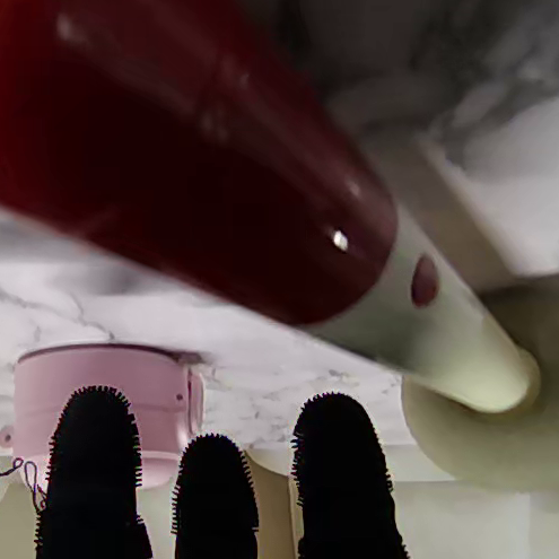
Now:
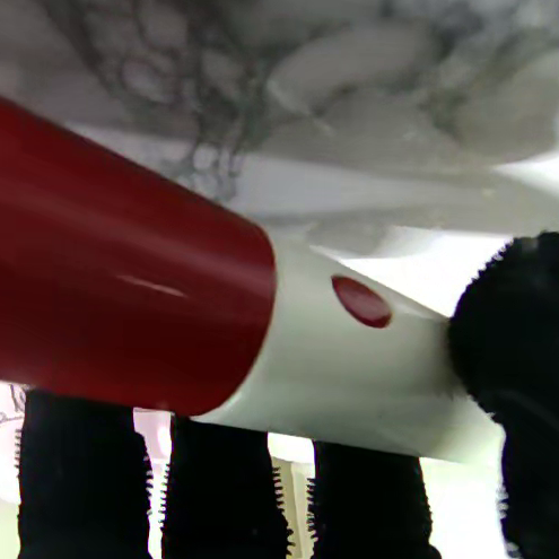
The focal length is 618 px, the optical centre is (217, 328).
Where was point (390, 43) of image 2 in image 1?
[413, 90]
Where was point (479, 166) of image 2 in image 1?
[482, 192]
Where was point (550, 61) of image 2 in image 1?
[543, 108]
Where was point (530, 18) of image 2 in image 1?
[527, 74]
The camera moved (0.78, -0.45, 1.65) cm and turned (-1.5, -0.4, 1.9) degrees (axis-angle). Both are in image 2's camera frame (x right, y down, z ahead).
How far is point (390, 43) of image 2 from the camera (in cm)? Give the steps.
Match in image 1: (413, 90)
Lens distortion: small
With the camera's turn undone = (413, 90) rotated by (1.5, 0.4, -1.9) degrees = (412, 64)
Parallax in x = 412 - 390 = 22 px
Pixels from centre = 412 - 217 = 195 px
Depth = (focal length * move right - pixels from centre * move ahead) / parallax = (618 * 0.78 - 195 * 1.65) / 22 = (482.04 - 321.75) / 22 = 160.29 / 22 = 7.3 cm
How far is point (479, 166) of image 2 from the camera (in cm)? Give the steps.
Match in image 1: (482, 192)
Lens distortion: small
With the camera's turn undone = (482, 192) rotated by (1.5, 0.4, -1.9) degrees = (484, 166)
Parallax in x = 484 - 479 = 5 px, too small to triangulate
Depth ~ 11.0 cm
